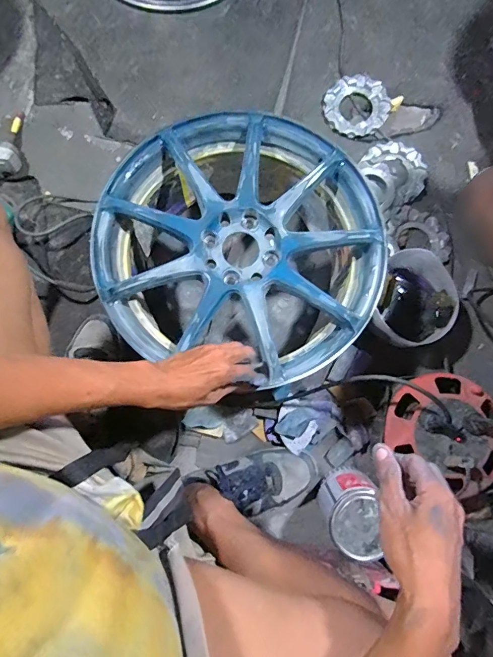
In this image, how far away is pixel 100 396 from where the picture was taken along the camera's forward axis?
41.3 centimetres

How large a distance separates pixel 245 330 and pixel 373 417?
0.283 meters

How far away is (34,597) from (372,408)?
59.9 cm

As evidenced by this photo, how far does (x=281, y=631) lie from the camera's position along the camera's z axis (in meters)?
0.390

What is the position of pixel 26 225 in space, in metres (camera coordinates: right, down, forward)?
(-0.432, -0.203, 0.793)

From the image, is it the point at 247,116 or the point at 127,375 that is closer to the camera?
the point at 127,375

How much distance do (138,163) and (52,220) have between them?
292mm

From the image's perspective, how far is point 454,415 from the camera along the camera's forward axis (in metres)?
0.660

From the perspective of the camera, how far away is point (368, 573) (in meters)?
0.595

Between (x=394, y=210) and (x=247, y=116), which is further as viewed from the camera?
(x=394, y=210)

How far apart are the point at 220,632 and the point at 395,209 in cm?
75.1

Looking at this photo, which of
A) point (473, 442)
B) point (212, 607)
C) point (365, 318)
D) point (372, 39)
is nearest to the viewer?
point (212, 607)

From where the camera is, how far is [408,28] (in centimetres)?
89.7

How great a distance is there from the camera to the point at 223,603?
42.4cm

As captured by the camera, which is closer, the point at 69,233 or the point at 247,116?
the point at 247,116

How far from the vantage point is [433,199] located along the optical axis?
0.826m

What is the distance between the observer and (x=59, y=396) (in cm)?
38.4

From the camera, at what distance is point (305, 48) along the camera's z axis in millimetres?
890

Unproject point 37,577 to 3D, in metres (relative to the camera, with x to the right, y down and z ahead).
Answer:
(-0.123, 0.146, 0.236)

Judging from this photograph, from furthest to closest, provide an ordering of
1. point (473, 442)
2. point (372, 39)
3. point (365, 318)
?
point (372, 39), point (473, 442), point (365, 318)

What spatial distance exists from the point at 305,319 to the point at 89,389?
469 mm

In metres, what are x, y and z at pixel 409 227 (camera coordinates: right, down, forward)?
(0.325, -0.201, 0.806)

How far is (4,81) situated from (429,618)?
3.854ft
